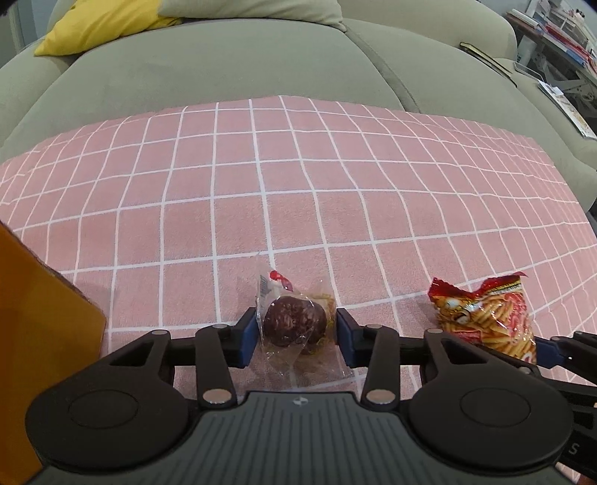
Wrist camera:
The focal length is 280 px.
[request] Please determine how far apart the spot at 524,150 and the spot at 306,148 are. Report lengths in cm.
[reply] The distance separating the spot at 524,150 and the spot at 306,148 is roughly 44.9 cm.
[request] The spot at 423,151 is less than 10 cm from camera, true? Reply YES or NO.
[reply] NO
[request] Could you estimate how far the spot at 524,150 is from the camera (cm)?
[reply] The spot at 524,150 lies at roughly 37.7 cm from the camera.
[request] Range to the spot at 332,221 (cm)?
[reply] The depth of the spot at 332,221 is 21.1 cm.
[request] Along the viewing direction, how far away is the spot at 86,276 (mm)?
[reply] The spot at 86,276 lies at roughly 161 mm from the camera.
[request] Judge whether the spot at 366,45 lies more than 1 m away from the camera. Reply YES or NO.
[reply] NO
